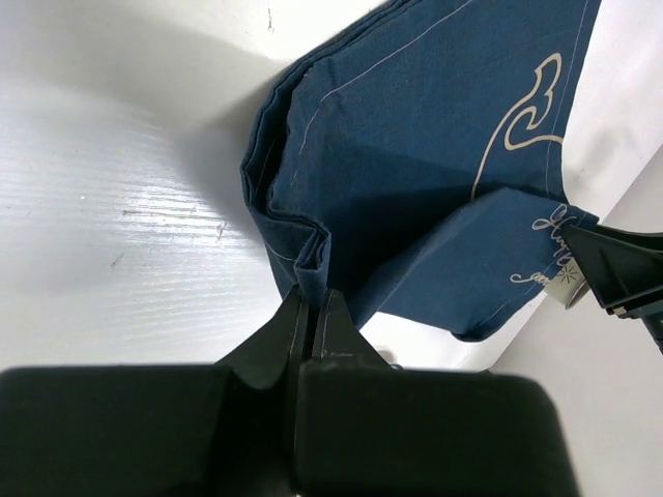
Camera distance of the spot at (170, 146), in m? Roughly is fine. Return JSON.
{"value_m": 0.16}
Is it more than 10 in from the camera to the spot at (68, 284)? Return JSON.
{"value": false}
